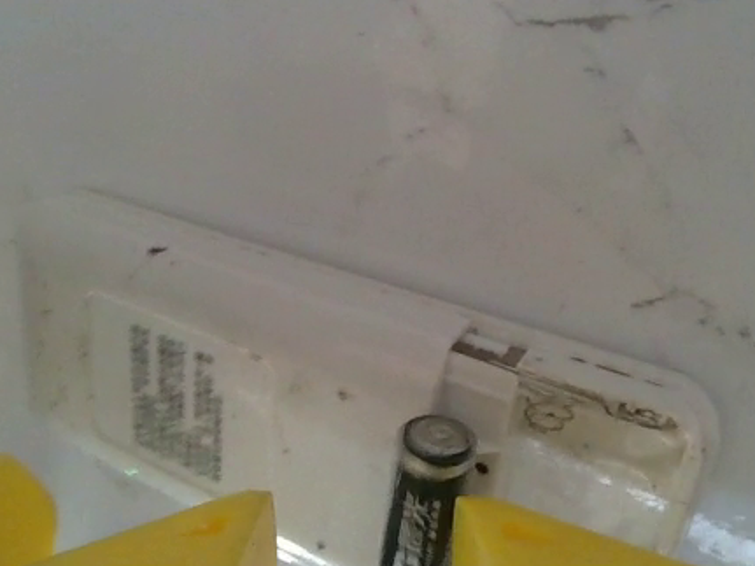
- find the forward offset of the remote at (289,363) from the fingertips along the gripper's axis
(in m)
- 0.021 m
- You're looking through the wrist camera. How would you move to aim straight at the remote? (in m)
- left 0.012 m / up 0.013 m
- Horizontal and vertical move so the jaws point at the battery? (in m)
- right 0.007 m / down 0.001 m
